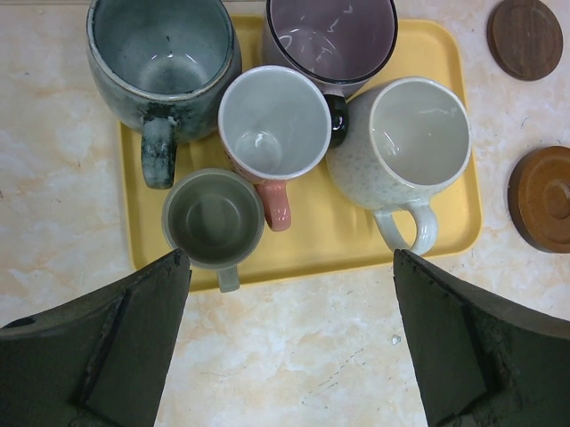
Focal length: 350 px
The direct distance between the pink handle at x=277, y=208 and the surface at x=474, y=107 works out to 10 in.
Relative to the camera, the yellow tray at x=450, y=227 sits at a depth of 13 in.
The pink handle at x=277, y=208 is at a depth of 9 in.
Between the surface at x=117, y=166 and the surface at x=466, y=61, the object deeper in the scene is the surface at x=466, y=61.
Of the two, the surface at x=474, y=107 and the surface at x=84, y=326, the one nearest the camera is the surface at x=84, y=326.
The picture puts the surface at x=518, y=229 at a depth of 13 in.
